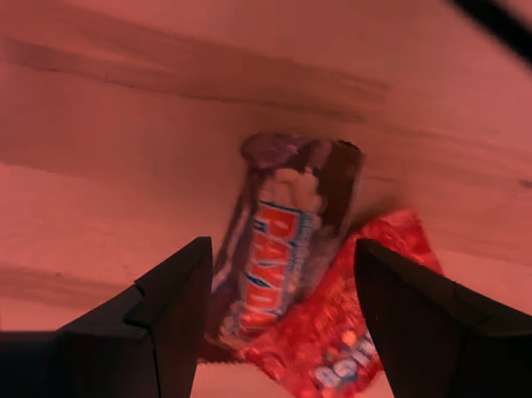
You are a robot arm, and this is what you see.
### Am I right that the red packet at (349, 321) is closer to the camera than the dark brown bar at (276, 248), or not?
nope

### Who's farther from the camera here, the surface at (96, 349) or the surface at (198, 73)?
the surface at (198, 73)

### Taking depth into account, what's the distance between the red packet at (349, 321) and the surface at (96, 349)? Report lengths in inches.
4.8in

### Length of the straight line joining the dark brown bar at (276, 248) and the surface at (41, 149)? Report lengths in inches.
3.6in

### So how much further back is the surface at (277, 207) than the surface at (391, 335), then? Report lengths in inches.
1.0in

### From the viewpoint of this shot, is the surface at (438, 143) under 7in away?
yep

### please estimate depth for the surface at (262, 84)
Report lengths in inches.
4.7in

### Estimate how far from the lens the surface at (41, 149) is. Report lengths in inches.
5.0in

